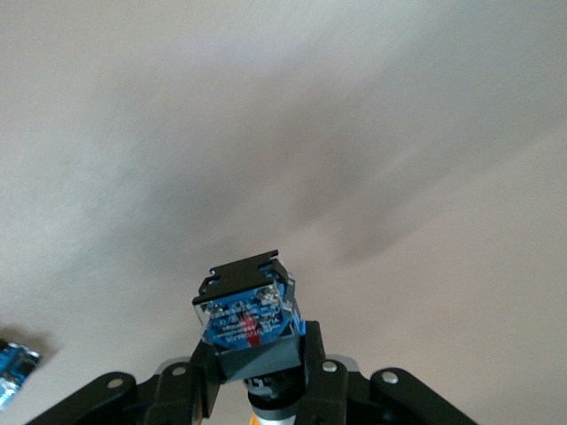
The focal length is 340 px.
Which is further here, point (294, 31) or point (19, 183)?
point (19, 183)

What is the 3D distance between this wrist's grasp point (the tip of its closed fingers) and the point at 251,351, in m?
0.035

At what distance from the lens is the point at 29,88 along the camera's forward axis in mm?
184

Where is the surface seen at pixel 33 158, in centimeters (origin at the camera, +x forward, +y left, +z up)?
(20.1, 14.9, 3.3)

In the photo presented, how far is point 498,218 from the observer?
0.225 metres

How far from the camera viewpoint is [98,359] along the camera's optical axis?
272 millimetres

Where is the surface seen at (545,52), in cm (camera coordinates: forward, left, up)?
(18.2, -13.9, 8.6)

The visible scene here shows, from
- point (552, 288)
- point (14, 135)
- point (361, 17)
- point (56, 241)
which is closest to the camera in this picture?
point (361, 17)

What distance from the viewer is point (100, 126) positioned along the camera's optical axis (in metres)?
0.193

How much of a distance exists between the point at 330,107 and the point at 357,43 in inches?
1.37

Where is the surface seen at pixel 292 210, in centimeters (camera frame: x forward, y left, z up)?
(21.9, -0.5, 0.2)

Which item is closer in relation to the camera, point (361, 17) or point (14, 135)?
point (361, 17)

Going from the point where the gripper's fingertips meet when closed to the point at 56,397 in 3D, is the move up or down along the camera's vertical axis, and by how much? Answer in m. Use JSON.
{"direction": "down", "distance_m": 0.097}

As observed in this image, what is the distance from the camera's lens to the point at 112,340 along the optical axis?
26.4cm

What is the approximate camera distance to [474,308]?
25.9 cm

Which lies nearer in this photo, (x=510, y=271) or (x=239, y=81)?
(x=239, y=81)

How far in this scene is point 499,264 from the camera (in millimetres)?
242

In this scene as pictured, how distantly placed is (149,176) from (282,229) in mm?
89

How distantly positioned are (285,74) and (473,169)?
12.8 cm

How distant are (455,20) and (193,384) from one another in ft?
0.669

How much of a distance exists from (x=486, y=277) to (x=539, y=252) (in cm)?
3.8

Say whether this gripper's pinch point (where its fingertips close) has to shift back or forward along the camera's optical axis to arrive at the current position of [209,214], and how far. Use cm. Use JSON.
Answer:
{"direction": "forward", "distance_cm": 5.6}

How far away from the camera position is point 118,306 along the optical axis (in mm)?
249

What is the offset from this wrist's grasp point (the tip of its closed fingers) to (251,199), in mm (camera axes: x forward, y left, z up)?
(52, 11, 69)

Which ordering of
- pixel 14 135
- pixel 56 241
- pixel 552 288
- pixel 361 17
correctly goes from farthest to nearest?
pixel 552 288
pixel 56 241
pixel 14 135
pixel 361 17

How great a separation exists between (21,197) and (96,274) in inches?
2.63

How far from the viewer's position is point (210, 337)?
0.131 metres
